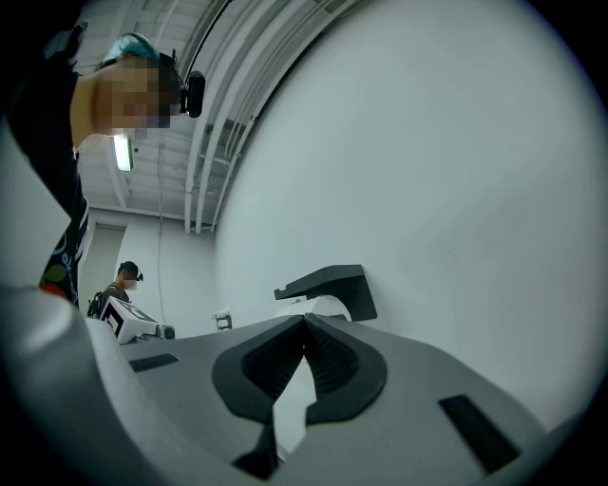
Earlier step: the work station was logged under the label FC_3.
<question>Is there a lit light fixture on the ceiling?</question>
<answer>Yes, there is</answer>
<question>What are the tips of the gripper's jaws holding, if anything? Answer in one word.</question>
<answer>Nothing</answer>
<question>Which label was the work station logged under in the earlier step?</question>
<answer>FC_3</answer>
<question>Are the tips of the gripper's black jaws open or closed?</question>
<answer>Closed at the tips</answer>
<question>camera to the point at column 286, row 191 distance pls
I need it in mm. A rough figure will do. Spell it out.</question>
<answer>four hundred eighty-two millimetres</answer>
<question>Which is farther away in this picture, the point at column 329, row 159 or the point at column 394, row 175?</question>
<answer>the point at column 329, row 159</answer>
